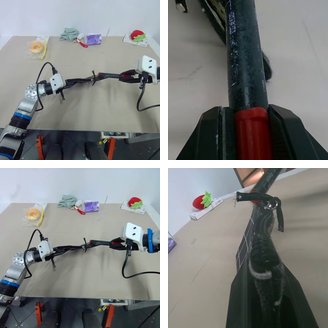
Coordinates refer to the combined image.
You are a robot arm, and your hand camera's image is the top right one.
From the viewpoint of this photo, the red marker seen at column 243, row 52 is 106 millimeters away.
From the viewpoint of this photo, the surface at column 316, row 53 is 326 millimeters away.
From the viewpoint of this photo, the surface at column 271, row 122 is 83 millimeters away.
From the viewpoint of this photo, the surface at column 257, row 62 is 105 millimeters away.
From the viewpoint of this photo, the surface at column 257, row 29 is 120 millimeters away.
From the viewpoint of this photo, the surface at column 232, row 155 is 65 millimeters away.
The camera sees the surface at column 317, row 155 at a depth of 66 millimeters.
